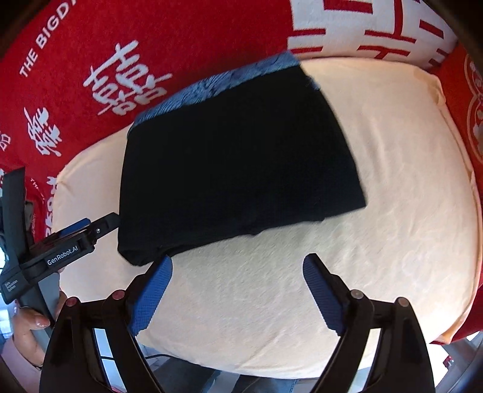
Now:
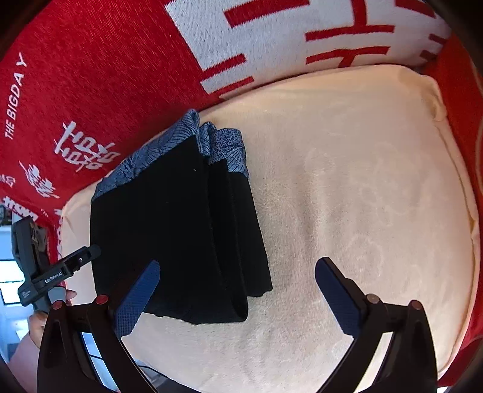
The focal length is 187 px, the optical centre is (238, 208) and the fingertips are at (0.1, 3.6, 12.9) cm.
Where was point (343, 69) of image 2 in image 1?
[377, 60]
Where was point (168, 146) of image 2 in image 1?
[271, 68]
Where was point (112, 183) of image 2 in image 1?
[176, 103]
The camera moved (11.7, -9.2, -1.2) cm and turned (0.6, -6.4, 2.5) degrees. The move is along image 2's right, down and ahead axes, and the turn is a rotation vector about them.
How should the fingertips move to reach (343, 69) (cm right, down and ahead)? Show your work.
In image 1: (377, 60)
Lens distortion: too large to triangulate
Estimated depth ≈ 15.9 cm
Right of the camera ≈ 13.5 cm
Down from the camera ≈ -17.8 cm
From the fingertips = (right, down, depth) - fingertips = (13.5, -17.8, 15.9) - (0.1, 3.6, 12.9) = (13.4, -21.4, 3.0) cm
Is that point where the fingertips would close? no
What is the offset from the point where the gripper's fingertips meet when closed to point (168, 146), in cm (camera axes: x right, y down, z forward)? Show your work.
In image 1: (271, 68)
Lens distortion: too large to triangulate
Estimated depth ≈ 17.3 cm
Right of the camera ≈ -7.1 cm
Down from the camera ≈ -6.3 cm
From the fingertips = (right, down, depth) - fingertips = (-7.1, -6.3, 17.3) - (0.1, 3.6, 12.9) = (-7.2, -9.9, 4.4) cm
Is that point where the fingertips would close? no
